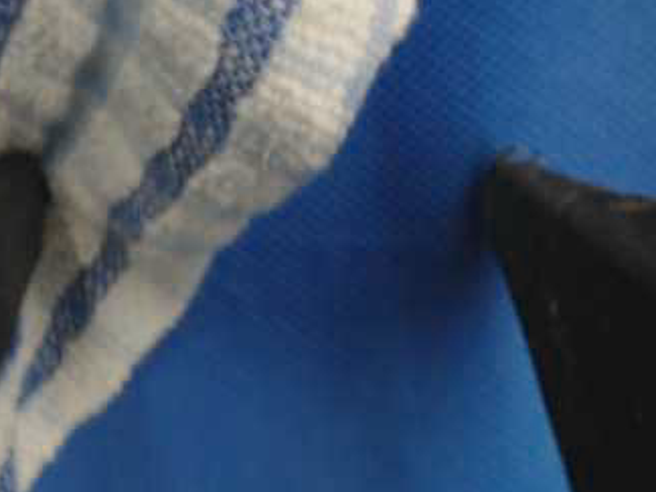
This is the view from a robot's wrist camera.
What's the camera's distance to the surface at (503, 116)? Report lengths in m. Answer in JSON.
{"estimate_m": 0.17}
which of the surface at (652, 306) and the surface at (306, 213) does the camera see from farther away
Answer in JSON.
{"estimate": "surface at (306, 213)"}
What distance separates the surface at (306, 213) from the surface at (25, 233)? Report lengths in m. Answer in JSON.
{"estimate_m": 0.04}
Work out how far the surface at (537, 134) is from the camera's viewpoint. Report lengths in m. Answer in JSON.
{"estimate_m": 0.17}
